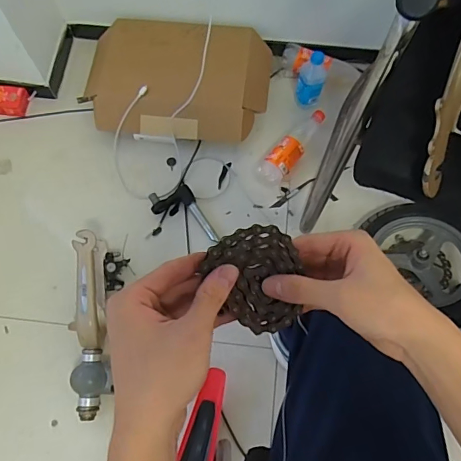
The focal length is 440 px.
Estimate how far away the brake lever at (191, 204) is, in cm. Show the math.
Edges: (148, 197), (213, 229)
Real size ≈ 17.2 cm
Size in pixels = √((213 - 148)² + (229 - 197)²) = 72 px
Depth = focal length · real size / size in pixels = 440 · 17.2 / 72 = 105.1 cm
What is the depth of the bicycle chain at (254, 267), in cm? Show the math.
Edges: (256, 224), (256, 335)
Real size ≈ 8.6 cm
Size in pixels = 335 - 224 = 111 px
Depth = focal length · real size / size in pixels = 440 · 8.6 / 111 = 34.1 cm
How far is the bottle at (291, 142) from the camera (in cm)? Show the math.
Edges: (322, 110), (264, 180)
Real size ≈ 22.7 cm
Size in pixels = √((322 - 264)² + (180 - 110)²) = 91 px
Depth = focal length · real size / size in pixels = 440 · 22.7 / 91 = 109.8 cm
